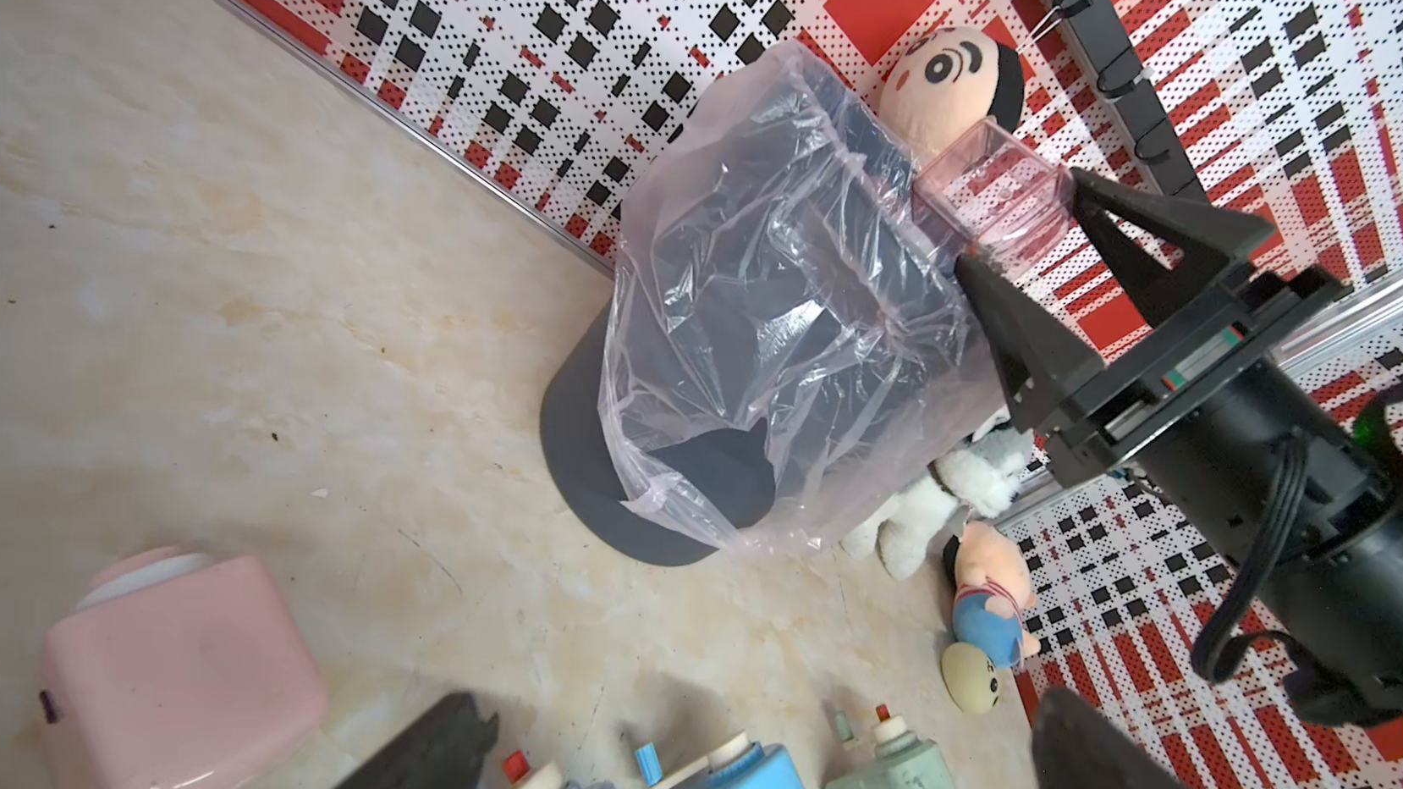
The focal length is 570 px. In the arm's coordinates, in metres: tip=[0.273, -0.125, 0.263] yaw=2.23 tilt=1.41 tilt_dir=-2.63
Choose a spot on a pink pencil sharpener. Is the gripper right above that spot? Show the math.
Pink pencil sharpener: at (184, 693)
Spot straight below the gripper: below the picture
Offset right in the picture: about -0.073 m
Offset up in the picture: about 0.039 m
Picture right, in the arm's axes = (cos(yaw), sin(yaw)) = (cos(2.23), sin(2.23)) = (-0.612, 0.790)
Picture up, in the arm's axes = (-sin(yaw), cos(yaw)) = (-0.790, -0.612)
Move = offset right * picture right + offset up * picture up = -0.073 * (-0.612, 0.790) + 0.039 * (-0.790, -0.612) = (0.014, -0.082) m
New position = tip + move = (0.273, -0.125) + (0.014, -0.082) = (0.287, -0.207) m
Distance to move = sqrt(0.014^2 + (-0.082)^2) = 0.083 m
Lined up (within 0.02 m)? 0.083 >= 0.02, so no
